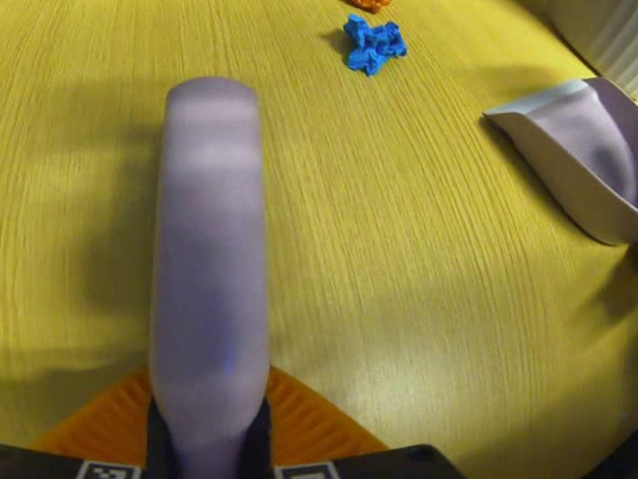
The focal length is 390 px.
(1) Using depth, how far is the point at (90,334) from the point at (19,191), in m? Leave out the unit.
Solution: 0.087
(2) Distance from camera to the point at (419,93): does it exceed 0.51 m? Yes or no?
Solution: no
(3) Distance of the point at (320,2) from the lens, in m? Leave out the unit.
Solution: 0.234
